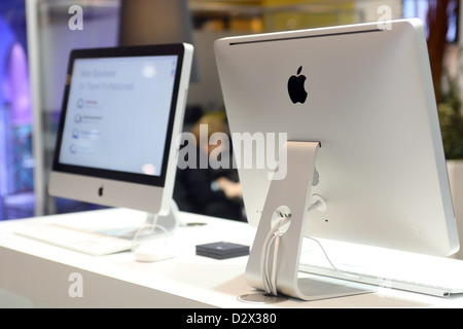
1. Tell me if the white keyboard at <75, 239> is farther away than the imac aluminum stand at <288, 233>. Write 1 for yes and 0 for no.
1
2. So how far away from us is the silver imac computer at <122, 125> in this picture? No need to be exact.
2.7 metres
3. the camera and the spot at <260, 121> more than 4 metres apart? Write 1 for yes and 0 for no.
0
